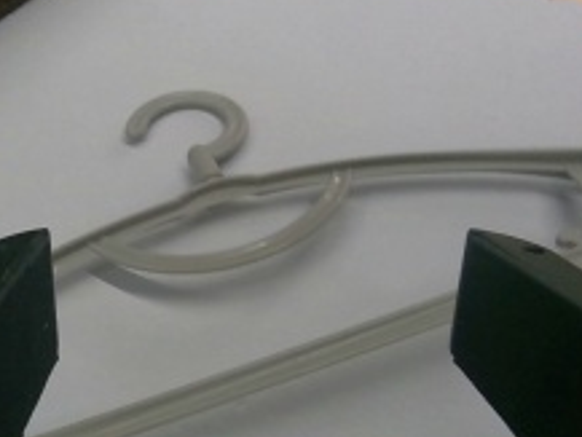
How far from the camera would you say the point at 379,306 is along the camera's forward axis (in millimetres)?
247

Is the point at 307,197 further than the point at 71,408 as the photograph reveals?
Yes

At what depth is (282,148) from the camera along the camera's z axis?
0.998ft

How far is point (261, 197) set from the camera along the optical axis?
283 mm

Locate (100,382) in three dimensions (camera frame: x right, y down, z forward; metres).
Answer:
(-0.074, 0.064, 0.218)

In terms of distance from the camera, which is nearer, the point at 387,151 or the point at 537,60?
the point at 387,151

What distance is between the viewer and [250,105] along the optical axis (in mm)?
327

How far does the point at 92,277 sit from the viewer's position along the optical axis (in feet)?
0.814

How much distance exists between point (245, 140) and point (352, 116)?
0.059m

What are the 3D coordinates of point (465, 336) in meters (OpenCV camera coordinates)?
(0.029, 0.020, 0.105)

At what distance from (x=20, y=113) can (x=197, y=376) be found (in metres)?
0.195

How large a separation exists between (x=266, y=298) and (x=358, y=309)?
3.8 centimetres

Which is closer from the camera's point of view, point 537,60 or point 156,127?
point 156,127

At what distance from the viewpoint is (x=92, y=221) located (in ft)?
0.886

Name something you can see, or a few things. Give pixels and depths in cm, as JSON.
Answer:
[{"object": "hook", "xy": [234, 130], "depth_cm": 31.1}]

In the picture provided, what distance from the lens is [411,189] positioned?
290 millimetres

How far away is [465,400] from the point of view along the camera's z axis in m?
0.223

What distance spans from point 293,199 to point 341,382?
9.4 cm
